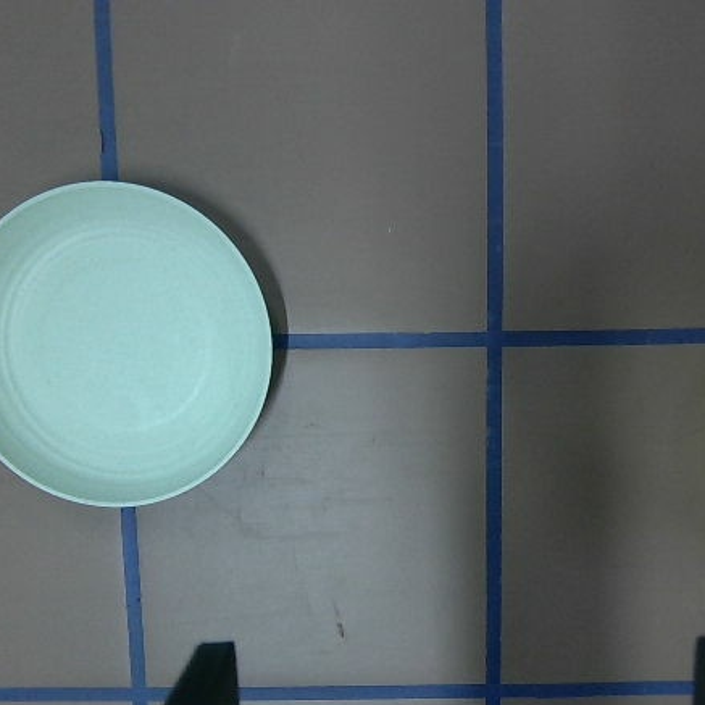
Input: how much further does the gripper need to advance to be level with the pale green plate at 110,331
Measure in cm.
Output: Approx. 32.8 centimeters.
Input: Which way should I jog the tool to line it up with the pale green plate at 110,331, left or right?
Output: Left.
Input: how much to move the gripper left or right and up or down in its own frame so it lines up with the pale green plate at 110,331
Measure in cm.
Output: Left 20.1 centimeters, then up 6.1 centimeters.
